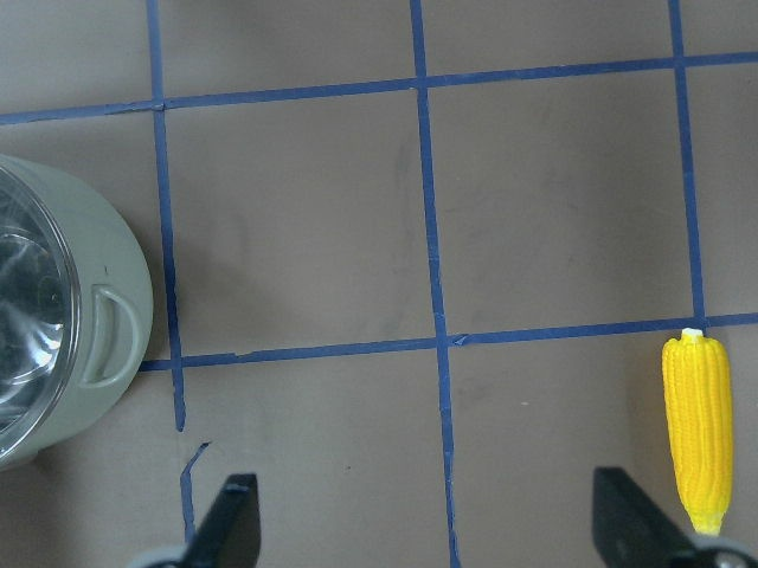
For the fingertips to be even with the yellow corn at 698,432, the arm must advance 30 centimetres.
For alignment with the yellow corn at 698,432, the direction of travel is right.
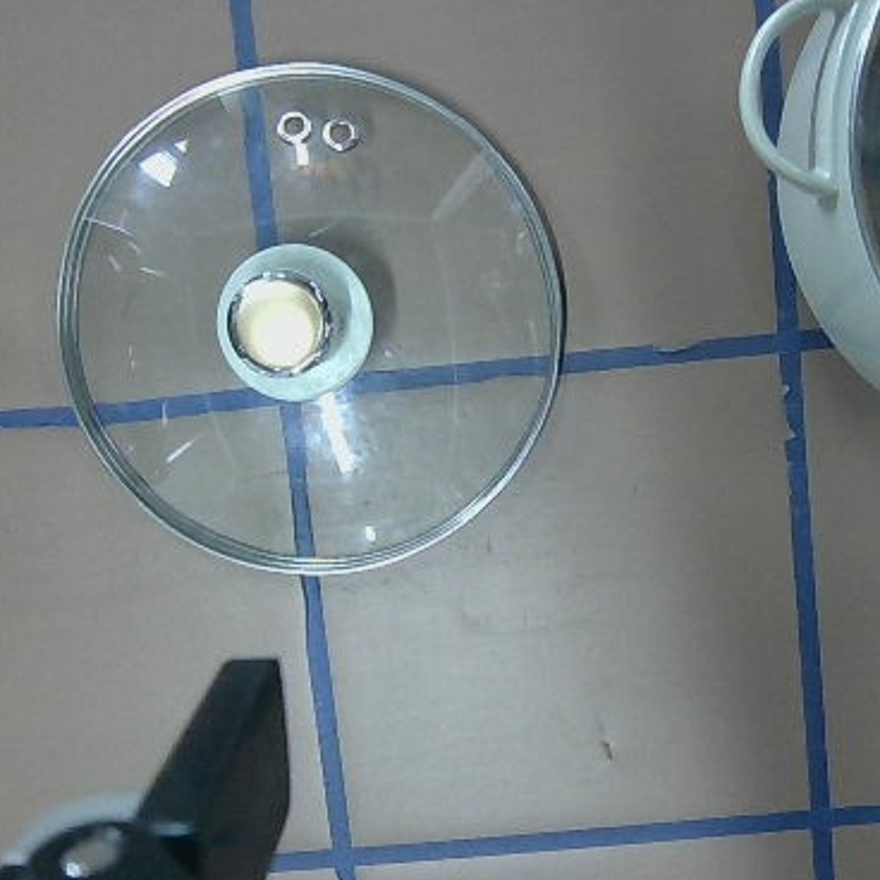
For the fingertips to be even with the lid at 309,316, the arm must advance 31 centimetres.
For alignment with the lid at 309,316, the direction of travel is left.
